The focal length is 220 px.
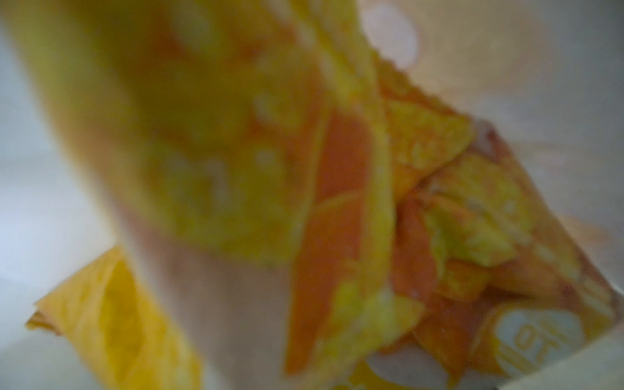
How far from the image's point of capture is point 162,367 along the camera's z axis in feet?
0.217

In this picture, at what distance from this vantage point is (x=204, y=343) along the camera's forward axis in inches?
2.51

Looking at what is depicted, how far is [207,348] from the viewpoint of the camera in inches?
2.49

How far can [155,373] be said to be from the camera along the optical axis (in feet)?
0.218

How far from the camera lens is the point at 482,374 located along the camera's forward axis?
0.070 metres

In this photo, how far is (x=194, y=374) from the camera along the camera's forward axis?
6.3 cm

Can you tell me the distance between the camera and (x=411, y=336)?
0.242 ft

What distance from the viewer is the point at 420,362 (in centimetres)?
7.1

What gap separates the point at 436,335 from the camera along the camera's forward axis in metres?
0.074
